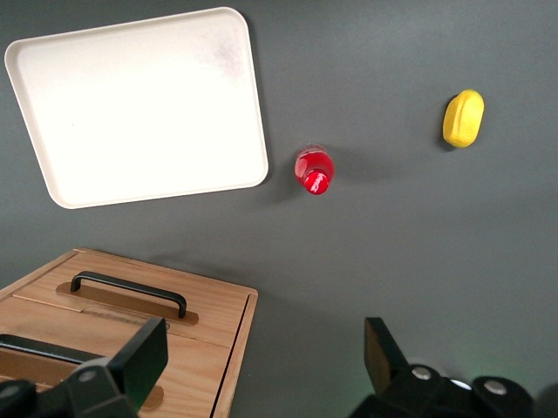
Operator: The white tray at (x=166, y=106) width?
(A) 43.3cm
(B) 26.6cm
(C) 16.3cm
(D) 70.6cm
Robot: (B)
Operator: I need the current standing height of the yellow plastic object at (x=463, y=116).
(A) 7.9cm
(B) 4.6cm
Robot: (B)
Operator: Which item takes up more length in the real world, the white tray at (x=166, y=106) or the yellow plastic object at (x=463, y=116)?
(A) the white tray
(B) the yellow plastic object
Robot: (A)
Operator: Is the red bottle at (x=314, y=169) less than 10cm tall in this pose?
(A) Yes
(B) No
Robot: (B)
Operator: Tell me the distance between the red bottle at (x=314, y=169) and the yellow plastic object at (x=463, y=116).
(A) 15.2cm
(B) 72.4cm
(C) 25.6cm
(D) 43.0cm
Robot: (C)
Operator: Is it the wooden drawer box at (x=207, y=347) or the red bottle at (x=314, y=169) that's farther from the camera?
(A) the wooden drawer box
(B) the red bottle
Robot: (A)
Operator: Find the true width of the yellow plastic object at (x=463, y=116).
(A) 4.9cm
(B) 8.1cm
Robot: (A)
